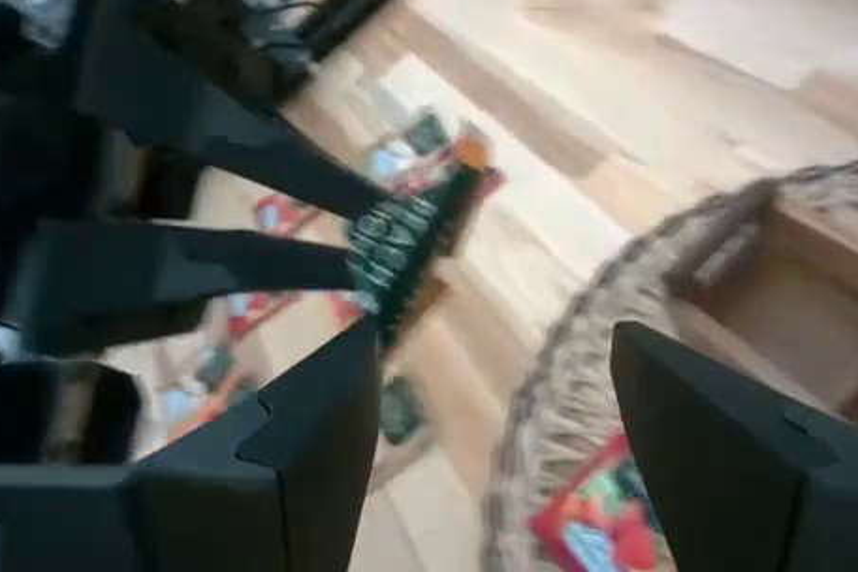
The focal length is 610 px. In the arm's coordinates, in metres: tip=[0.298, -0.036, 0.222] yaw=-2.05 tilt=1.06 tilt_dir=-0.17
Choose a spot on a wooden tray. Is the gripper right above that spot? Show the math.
Wooden tray: at (800, 301)
Going straight down, the gripper lands at: (706, 541)
Gap right in the image ≈ 0.070 m
Gap up in the image ≈ 0.101 m
Image right, in the arm's axes = (cos(yaw), sin(yaw)) = (cos(-2.05), sin(-2.05)) = (-0.461, -0.887)
Image up, in the arm's axes = (-sin(yaw), cos(yaw)) = (0.887, -0.461)
Move = gap right × image right + gap up × image up = 0.070 × (-0.461, -0.887) + 0.101 × (0.887, -0.461) = (0.057, -0.109) m
Goal = tip + move = (0.298, -0.036) + (0.057, -0.109) = (0.355, -0.145) m
Length of the move = √(0.057² + (-0.109)²) = 0.123 m
Lined up (within 0.02 m)? 0.123 ≥ 0.02, so no
